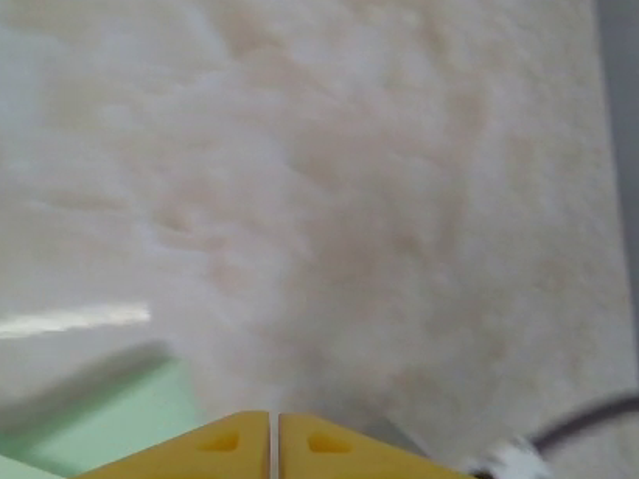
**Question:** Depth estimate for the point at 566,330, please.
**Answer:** 19.1 inches

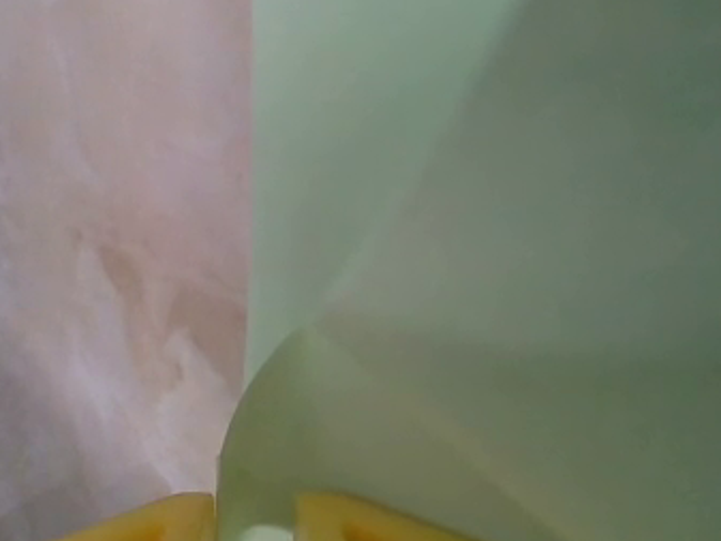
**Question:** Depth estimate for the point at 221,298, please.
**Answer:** 3.8 inches

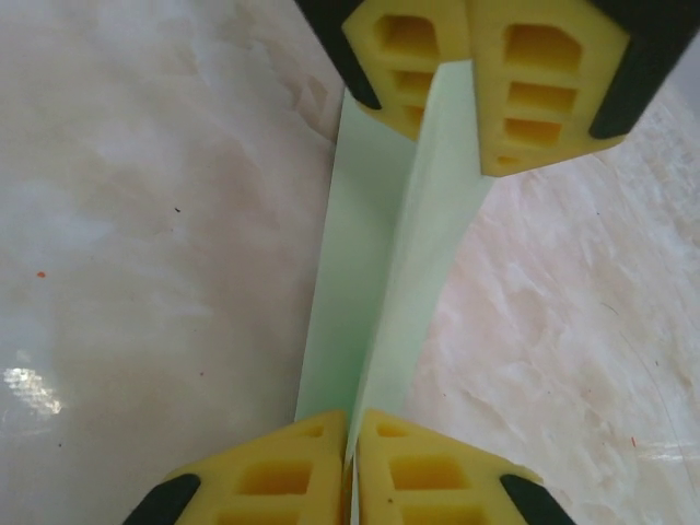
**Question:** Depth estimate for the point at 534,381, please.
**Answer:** 6.6 inches

